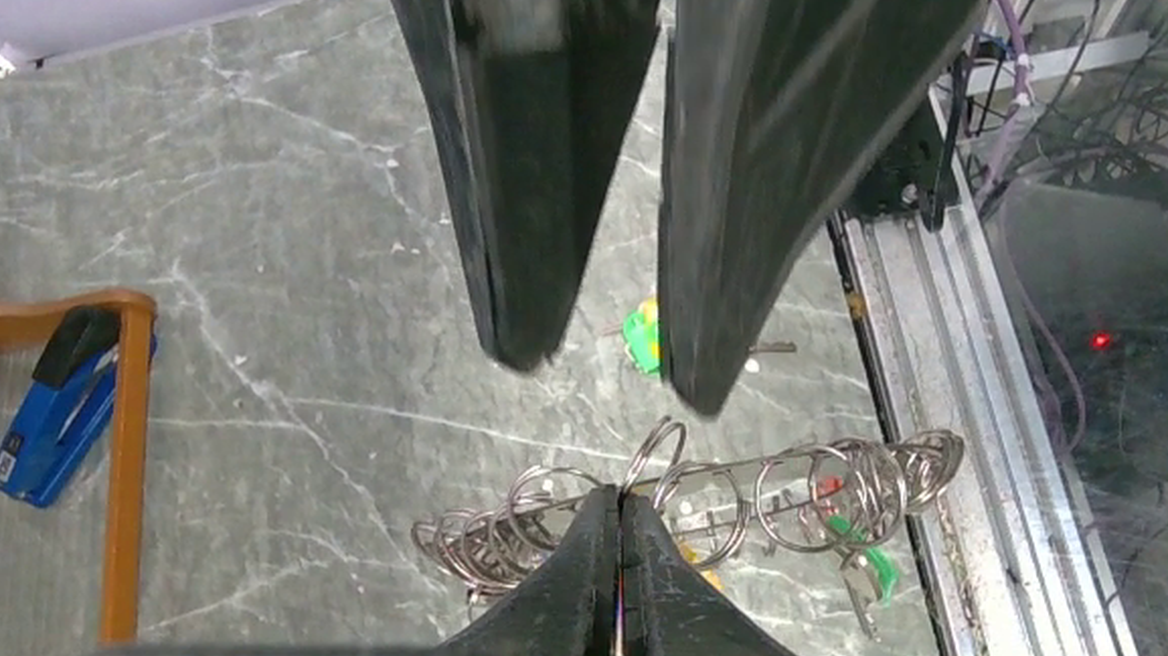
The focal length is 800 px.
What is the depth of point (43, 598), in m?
0.57
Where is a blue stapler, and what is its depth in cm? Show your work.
Location: (67, 407)
Opposite edges: (23, 499), (110, 310)
Size in pixels = √((110 - 23)² + (499 - 310)²) = 208 px
True size ≈ 15.0 cm
Depth = focal length · true size / size in pixels = 800 · 15.0 / 208 = 57.7 cm
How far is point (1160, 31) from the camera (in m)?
0.97
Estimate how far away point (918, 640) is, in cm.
47.7
